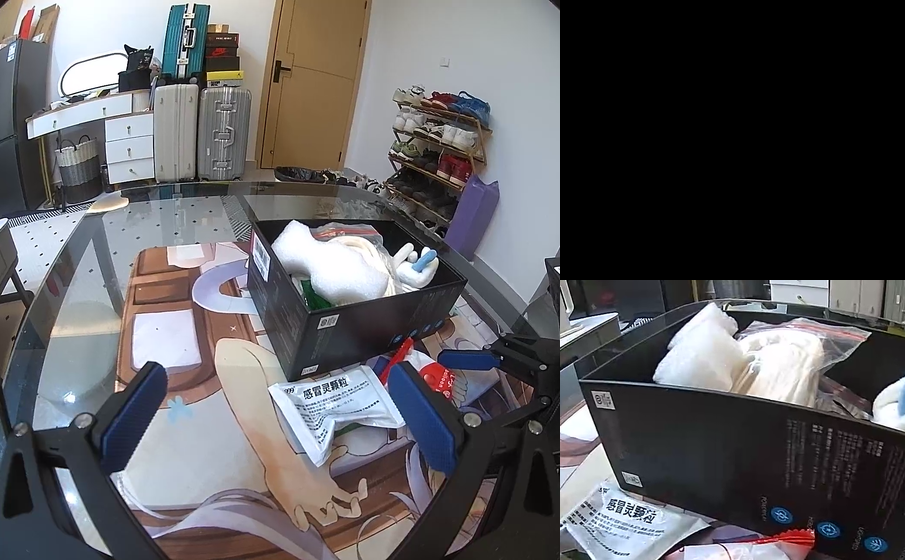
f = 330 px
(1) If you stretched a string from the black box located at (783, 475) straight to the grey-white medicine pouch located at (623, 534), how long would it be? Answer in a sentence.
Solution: Taking depth into account, the black box located at (783, 475) and the grey-white medicine pouch located at (623, 534) are 8.4 cm apart.
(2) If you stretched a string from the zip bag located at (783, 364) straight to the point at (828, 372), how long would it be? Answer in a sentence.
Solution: Taking depth into account, the zip bag located at (783, 364) and the point at (828, 372) are 7.4 cm apart.
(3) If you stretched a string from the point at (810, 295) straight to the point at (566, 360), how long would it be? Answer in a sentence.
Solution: Taking depth into account, the point at (810, 295) and the point at (566, 360) are 139.1 cm apart.
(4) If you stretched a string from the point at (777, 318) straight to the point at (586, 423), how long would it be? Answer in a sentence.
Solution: Taking depth into account, the point at (777, 318) and the point at (586, 423) are 17.2 cm apart.
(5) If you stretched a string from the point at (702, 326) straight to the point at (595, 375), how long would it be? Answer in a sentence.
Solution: Taking depth into account, the point at (702, 326) and the point at (595, 375) are 5.8 cm apart.
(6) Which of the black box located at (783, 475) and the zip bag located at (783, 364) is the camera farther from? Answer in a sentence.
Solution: Comparing the zip bag located at (783, 364) and the black box located at (783, 475), the more distant object is the zip bag.
